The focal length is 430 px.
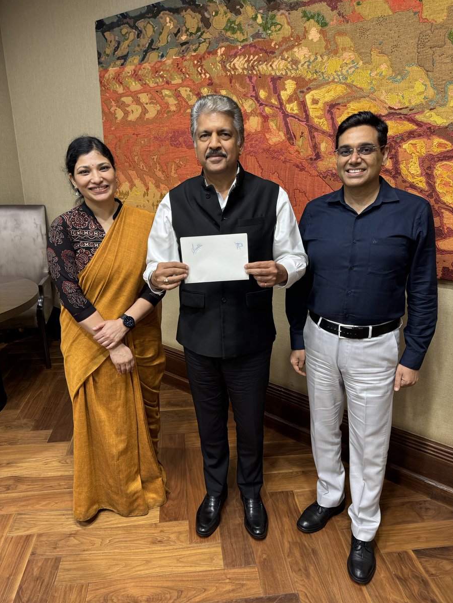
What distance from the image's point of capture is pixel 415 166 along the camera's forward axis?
68.6 inches

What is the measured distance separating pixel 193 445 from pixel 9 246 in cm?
229

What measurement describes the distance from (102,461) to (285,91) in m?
1.87

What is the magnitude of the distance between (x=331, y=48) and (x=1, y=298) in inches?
90.4

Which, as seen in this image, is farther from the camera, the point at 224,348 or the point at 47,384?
the point at 47,384

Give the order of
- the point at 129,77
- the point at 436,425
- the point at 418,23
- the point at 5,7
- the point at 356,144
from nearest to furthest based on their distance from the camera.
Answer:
the point at 356,144 < the point at 418,23 < the point at 436,425 < the point at 129,77 < the point at 5,7

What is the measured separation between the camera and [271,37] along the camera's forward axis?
2.00 metres

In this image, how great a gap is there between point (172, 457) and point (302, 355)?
102 cm

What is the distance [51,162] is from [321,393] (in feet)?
9.98

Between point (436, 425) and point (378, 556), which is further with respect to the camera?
point (436, 425)

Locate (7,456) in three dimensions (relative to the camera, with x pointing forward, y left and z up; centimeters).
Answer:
(230, 117, -83)

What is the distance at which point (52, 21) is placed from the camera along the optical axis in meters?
3.09

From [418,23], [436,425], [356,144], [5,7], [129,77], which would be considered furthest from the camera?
[5,7]

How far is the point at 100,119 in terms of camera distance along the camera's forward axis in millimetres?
3020

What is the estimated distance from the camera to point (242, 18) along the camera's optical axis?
208 cm

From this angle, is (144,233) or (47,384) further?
(47,384)

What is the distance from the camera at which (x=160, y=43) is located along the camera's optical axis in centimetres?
247

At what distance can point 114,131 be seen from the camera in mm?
2874

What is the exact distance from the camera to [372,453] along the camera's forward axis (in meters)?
1.56

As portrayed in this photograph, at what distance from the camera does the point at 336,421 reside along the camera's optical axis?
1677 mm

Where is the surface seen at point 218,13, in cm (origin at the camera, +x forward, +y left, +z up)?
(217, 4, 146)

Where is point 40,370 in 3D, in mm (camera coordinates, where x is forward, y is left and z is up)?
(3219, 1392, -521)

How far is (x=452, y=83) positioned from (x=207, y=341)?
131 centimetres
